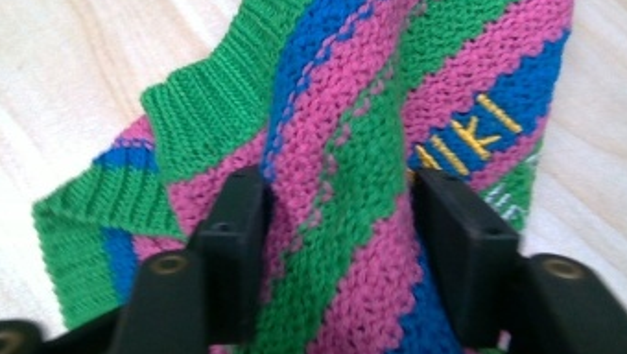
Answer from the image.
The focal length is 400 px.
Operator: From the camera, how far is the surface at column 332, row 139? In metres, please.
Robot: 0.083
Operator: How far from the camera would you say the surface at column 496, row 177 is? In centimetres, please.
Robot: 9.9
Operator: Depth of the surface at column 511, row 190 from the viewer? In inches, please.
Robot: 3.9
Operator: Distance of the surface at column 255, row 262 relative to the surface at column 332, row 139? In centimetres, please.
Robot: 2.9
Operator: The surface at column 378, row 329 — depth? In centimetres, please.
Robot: 7.2
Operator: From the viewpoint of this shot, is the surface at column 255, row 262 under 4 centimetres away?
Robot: No
